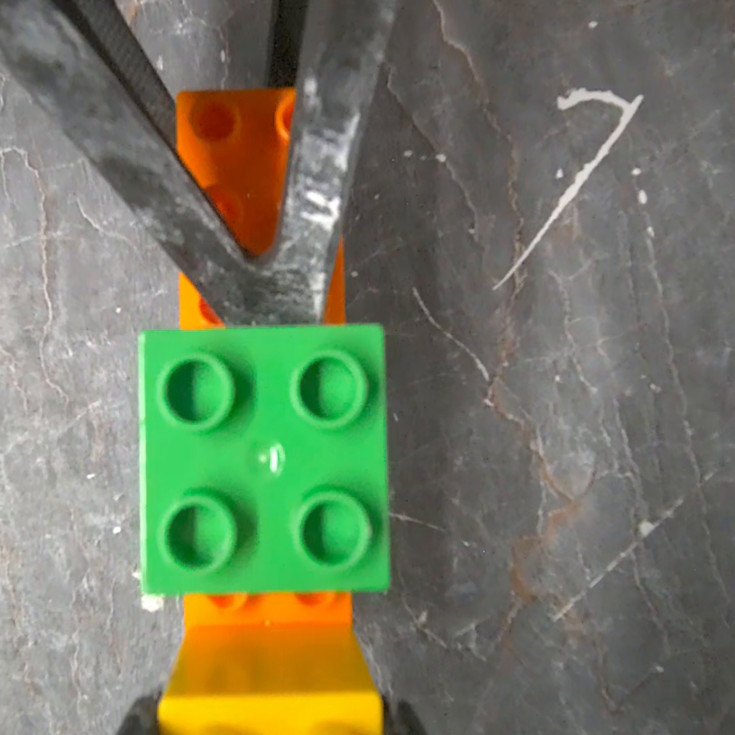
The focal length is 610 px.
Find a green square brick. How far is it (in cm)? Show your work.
Position in the image: (262, 405)
Edge pixels: (142, 462), (386, 457)
Size in pixels = √((386 − 142)² + (462 − 457)²) = 244 px
Real size ≈ 3.4 cm
Depth = focal length × real size / size in pixels = 610 × 3.4 / 244 = 8.5 cm
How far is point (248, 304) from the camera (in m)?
0.102
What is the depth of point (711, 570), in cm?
17.1
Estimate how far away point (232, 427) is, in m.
0.084
